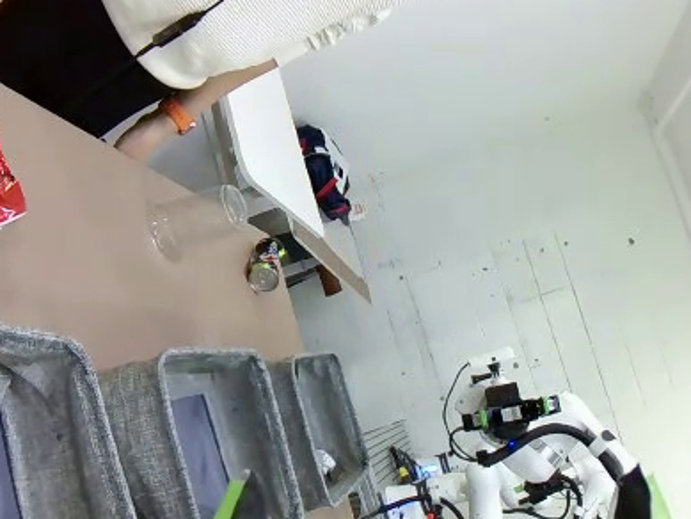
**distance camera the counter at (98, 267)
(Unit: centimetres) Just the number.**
63.6

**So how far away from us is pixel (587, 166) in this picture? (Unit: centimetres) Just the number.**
359.7

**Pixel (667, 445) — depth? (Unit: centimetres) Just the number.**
325.2

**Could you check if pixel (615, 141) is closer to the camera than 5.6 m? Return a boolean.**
True

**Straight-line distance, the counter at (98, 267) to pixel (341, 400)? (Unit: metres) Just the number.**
0.592

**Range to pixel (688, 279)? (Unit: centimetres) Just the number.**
337.5

